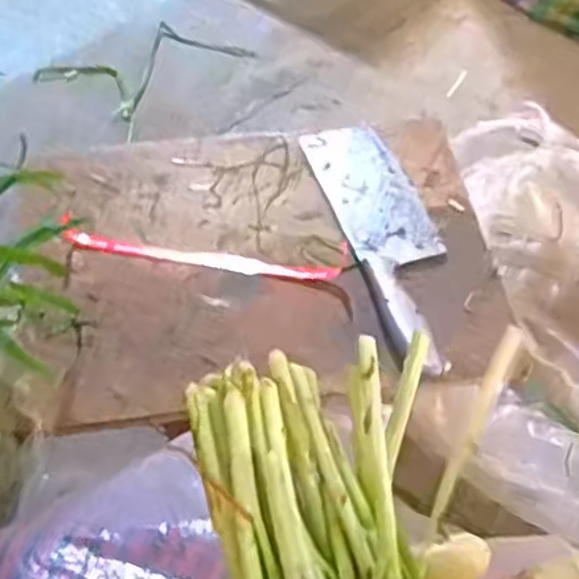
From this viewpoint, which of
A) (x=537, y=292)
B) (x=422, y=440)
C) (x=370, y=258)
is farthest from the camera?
(x=537, y=292)

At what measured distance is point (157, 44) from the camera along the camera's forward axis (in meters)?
1.285

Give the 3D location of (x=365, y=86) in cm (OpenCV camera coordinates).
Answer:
(12.2, -32.5, 122.9)

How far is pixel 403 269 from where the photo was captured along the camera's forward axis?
678 millimetres

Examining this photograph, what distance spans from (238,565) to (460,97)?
3.501ft

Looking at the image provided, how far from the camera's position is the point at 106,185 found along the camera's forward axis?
2.432ft

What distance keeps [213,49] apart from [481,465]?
0.829 metres

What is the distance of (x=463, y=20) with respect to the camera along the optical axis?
1.321 metres

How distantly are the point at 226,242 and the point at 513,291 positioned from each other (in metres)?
0.461

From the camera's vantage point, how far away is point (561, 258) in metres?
0.971

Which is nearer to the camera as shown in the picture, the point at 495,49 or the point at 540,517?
the point at 540,517

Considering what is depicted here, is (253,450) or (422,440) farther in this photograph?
(422,440)

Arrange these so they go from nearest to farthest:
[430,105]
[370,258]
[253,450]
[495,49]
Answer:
[253,450] → [370,258] → [430,105] → [495,49]

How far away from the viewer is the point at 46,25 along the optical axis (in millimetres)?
1322

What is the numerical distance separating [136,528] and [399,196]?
437 millimetres

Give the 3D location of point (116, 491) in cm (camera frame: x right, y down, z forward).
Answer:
(-9.4, 11.0, 42.6)

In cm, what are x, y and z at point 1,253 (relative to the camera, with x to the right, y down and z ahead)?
(-18.6, -2.4, 50.1)

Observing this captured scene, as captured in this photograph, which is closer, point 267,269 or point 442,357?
point 442,357

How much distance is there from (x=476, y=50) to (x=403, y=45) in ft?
0.396

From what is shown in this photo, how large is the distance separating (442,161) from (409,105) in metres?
0.451

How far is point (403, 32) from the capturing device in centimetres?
130.5

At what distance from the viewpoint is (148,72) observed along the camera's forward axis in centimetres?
124.3

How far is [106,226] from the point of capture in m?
0.715
